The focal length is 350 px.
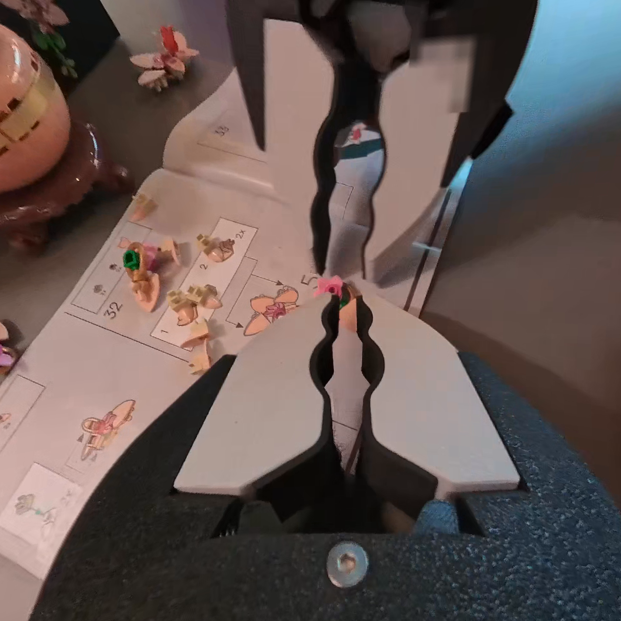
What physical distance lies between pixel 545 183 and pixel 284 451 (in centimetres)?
20.0

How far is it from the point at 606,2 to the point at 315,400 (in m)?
0.345

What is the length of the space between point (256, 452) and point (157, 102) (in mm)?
268

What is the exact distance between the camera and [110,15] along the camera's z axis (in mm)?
307

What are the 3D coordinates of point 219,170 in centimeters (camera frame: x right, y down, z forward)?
(-5.0, -8.1, 21.5)

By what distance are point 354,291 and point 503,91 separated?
9.8 centimetres

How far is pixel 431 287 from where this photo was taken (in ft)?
0.555

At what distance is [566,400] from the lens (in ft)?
0.451

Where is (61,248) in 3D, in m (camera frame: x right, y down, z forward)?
(-0.139, -0.035, 0.218)

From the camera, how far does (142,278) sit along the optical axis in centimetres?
18.8

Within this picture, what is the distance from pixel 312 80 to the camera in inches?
4.81

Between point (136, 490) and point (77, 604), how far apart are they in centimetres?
1.7

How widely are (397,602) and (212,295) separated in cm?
16.4

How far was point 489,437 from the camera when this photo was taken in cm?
6.7

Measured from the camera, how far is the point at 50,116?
0.595 feet

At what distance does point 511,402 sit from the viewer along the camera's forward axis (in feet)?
0.245

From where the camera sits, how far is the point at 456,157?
116 millimetres

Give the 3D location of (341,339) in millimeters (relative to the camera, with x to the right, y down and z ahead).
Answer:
(16, 14, 166)
